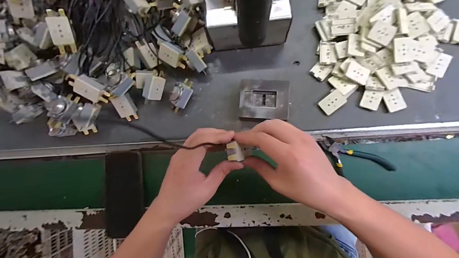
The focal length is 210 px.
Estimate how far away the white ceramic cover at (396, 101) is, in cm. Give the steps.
Edges: (389, 90), (398, 110)
Actual size across the view ≈ 3.7 cm
Size in pixels = √((398 − 389)² + (110 − 90)²) = 22 px
Distance from the camera = focal length × actual size ÷ size in pixels = 210 × 3.7 ÷ 22 = 35.3 cm
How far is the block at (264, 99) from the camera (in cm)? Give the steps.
Edges: (239, 99), (289, 99)
Actual size across the view ≈ 8.4 cm
Size in pixels = 289 − 239 = 50 px
Distance from the camera = focal length × actual size ÷ size in pixels = 210 × 8.4 ÷ 50 = 35.3 cm
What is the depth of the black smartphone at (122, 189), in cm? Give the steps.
Edges: (125, 151), (124, 237)
Actual size across the view ≈ 16.9 cm
Size in pixels = √((125 − 124)² + (237 − 151)²) = 86 px
Distance from the camera = focal length × actual size ÷ size in pixels = 210 × 16.9 ÷ 86 = 41.3 cm
